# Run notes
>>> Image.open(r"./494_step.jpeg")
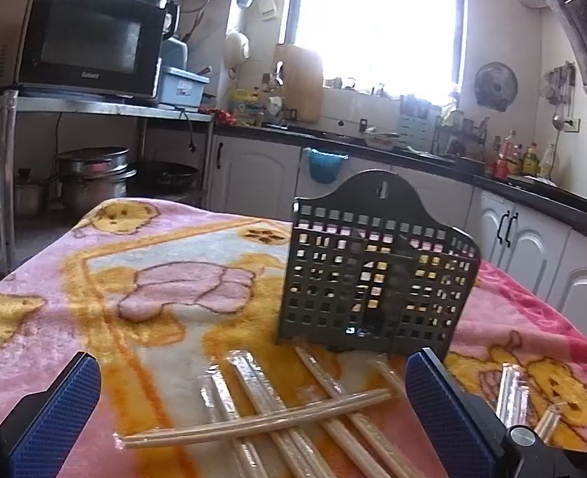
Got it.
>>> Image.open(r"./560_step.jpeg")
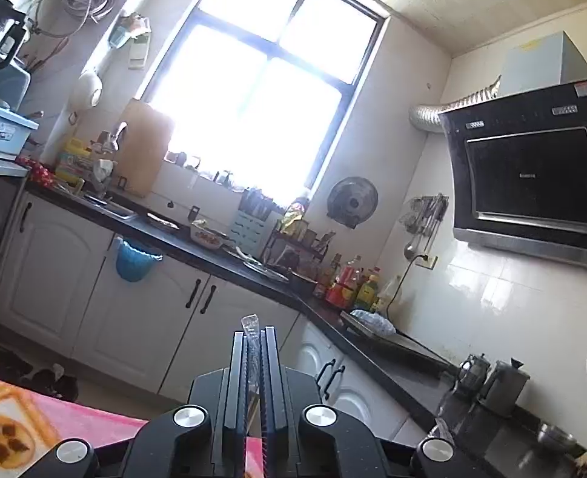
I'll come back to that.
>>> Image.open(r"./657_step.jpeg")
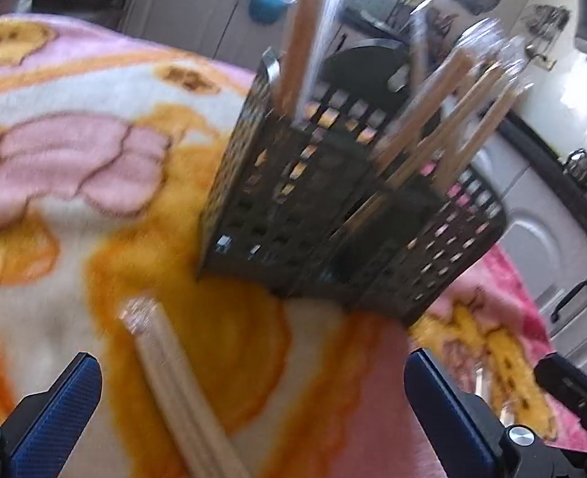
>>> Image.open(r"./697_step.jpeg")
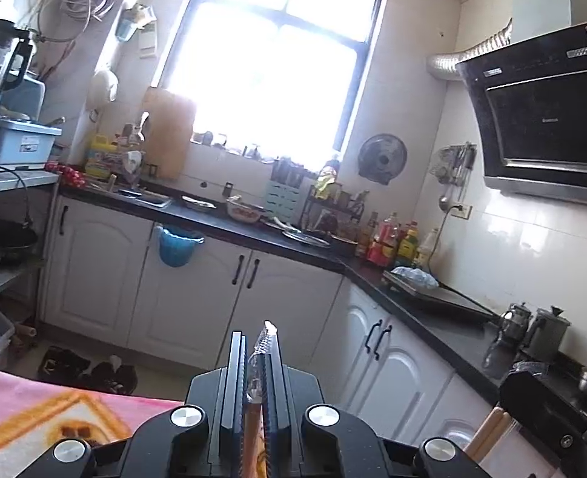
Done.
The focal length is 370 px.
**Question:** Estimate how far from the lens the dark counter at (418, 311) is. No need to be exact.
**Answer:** About 109 centimetres

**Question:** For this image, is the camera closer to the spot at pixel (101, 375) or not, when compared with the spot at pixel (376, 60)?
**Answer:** Yes

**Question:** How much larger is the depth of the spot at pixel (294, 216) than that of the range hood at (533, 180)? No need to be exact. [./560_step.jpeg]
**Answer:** About 84 centimetres

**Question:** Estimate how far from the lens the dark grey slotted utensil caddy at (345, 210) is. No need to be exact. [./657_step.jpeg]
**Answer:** About 20 centimetres

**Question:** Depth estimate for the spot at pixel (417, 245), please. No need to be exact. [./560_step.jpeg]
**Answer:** About 195 centimetres

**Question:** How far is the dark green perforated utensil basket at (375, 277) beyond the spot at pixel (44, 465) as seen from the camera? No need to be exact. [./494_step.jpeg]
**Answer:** About 27 centimetres

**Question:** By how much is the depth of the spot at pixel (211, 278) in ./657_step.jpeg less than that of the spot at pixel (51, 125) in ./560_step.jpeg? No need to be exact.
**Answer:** 117 centimetres

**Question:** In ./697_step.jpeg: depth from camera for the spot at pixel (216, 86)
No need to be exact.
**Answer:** About 197 centimetres

